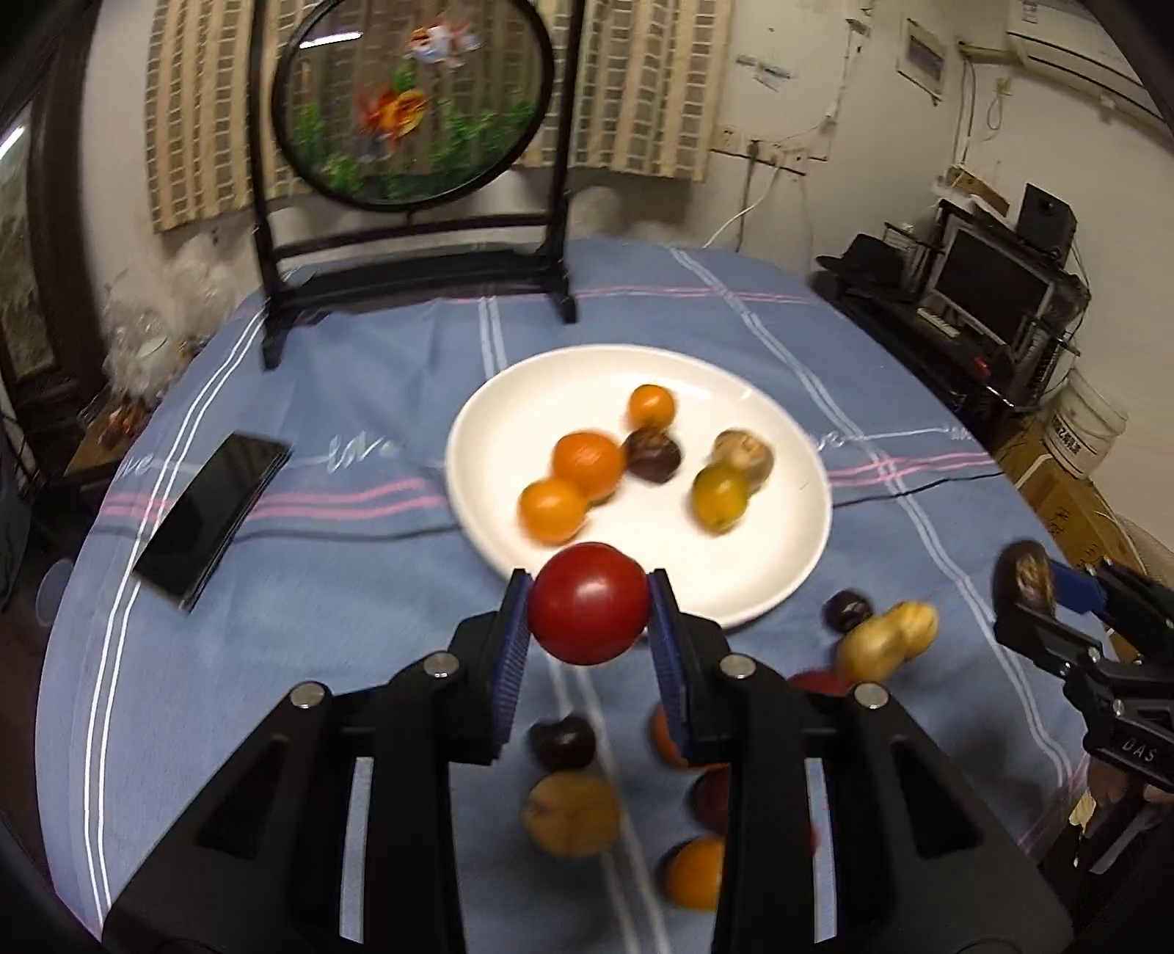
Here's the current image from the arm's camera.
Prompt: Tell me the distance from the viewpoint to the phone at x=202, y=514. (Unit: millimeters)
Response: ~234 mm.

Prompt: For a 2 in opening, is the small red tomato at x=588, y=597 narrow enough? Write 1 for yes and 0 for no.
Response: 1

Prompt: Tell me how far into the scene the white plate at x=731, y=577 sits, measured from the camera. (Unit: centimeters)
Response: ~25.7 cm.

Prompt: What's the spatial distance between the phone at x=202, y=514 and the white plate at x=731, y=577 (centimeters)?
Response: ~36.4 cm.

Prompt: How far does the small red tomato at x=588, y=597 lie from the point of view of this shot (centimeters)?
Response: ~10.4 cm.

